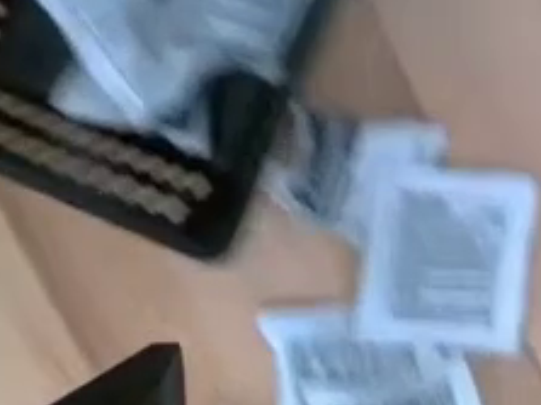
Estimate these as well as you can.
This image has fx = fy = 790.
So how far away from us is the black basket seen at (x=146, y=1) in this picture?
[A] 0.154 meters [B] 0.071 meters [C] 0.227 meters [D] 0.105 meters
C
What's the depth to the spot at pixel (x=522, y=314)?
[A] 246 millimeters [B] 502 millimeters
A
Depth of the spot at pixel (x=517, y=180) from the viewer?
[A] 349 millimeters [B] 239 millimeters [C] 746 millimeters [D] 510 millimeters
B
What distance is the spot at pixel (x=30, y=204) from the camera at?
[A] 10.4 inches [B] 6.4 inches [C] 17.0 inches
A
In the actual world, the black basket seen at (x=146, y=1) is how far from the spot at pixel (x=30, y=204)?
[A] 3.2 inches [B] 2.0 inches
A
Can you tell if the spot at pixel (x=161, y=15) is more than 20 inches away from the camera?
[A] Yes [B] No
B
